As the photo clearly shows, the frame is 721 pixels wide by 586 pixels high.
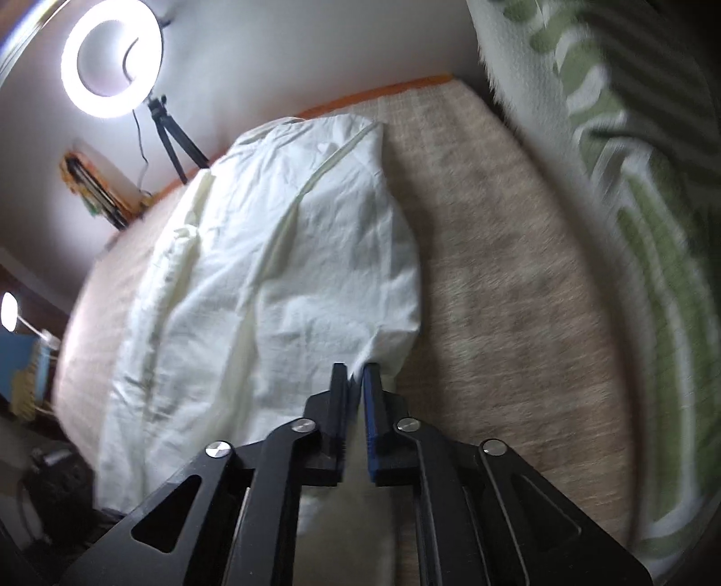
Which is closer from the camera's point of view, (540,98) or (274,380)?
(274,380)

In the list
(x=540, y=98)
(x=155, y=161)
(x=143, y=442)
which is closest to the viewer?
(x=143, y=442)

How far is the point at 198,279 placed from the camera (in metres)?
0.243

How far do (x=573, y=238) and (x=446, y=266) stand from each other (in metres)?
0.090

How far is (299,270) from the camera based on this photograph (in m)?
0.178

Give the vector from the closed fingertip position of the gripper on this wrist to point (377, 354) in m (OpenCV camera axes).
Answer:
(0.009, -0.010, 0.000)

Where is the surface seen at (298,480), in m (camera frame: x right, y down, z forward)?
(-0.016, 0.050, 0.062)

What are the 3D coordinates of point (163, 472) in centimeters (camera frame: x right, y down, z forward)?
(-15.5, 14.0, 14.8)

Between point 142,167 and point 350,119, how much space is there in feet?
1.897

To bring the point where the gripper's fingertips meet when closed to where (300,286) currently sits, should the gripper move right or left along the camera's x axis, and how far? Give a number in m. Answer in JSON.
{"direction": "left", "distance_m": 0.037}

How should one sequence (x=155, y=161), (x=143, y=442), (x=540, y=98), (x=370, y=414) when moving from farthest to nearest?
(x=155, y=161) → (x=540, y=98) → (x=143, y=442) → (x=370, y=414)

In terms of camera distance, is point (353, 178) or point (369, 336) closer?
point (369, 336)

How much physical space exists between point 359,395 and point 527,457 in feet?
0.281

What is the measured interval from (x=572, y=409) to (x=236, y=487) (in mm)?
141

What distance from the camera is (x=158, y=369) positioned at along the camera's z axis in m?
0.195

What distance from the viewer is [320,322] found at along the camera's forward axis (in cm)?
15.5

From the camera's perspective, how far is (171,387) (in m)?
0.184

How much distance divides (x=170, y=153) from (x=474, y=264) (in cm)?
54.5

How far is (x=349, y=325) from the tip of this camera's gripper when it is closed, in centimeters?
2.8

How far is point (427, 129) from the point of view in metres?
0.242

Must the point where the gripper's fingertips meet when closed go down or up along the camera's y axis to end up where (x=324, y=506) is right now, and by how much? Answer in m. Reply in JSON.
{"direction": "down", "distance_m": 0.059}

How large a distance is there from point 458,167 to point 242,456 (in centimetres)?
23.5

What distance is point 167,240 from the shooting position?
0.938 feet

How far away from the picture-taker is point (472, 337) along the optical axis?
0.439 ft

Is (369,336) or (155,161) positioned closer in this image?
(369,336)

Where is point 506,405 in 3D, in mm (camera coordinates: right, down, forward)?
(71, 51, 109)

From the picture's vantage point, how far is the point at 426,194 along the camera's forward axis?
7.69 inches
